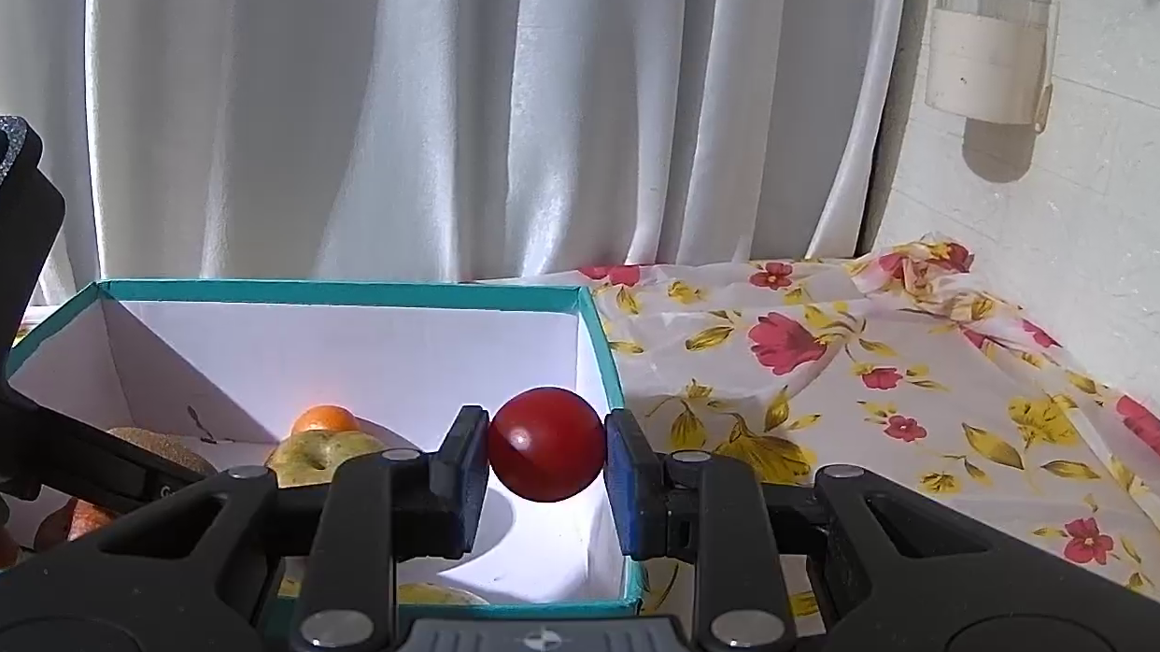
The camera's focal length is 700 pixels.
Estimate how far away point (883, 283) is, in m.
0.565
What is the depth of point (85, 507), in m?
0.245
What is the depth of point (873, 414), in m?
0.434
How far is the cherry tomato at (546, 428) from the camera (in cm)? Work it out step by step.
Real size: about 2.4 cm
Edge pixels: (546, 387), (546, 503)
Size in pixels = 503 - 387 = 116 px
Distance from the camera = focal length * real size / size in pixels = 700 * 2.4 / 116 = 14.5 cm
